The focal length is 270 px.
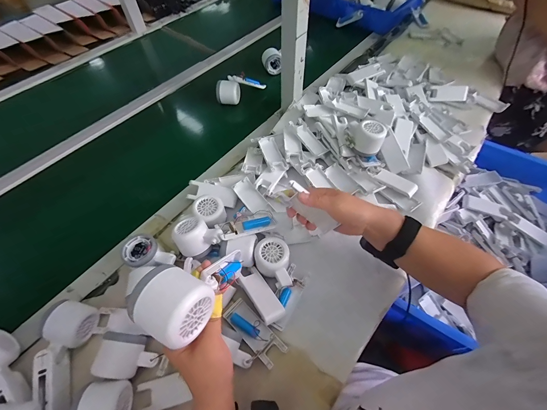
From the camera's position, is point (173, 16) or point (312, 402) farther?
point (173, 16)

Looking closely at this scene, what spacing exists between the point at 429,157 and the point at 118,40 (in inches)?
40.18

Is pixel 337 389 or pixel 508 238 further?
pixel 508 238

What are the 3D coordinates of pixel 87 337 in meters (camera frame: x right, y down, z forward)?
(-0.281, 0.199, 0.399)

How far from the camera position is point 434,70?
753mm

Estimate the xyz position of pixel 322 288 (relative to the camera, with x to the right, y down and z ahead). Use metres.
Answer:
(0.083, 0.141, 0.448)

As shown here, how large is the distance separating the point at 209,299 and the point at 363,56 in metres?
0.863

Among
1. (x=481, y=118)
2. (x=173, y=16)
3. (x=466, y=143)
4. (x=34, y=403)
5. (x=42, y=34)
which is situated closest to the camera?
(x=34, y=403)

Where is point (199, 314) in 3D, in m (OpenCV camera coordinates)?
(-0.067, 0.100, 0.240)

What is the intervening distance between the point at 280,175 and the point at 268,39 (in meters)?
0.466

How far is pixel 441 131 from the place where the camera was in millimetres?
600

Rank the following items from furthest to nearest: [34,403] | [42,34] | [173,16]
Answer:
[173,16] → [42,34] → [34,403]

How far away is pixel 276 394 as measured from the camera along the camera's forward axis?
0.371m

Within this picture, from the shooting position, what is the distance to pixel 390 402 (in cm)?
26.6

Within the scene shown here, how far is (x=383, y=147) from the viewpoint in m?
0.573

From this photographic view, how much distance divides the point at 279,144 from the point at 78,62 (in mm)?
761

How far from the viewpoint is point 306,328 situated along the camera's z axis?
417mm

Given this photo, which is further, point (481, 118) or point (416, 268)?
point (481, 118)

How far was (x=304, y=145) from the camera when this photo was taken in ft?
1.916

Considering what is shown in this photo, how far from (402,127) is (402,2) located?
621mm

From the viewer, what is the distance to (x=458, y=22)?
0.923 m

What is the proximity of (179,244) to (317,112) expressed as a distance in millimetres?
418

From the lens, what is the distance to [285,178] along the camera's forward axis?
0.567 meters
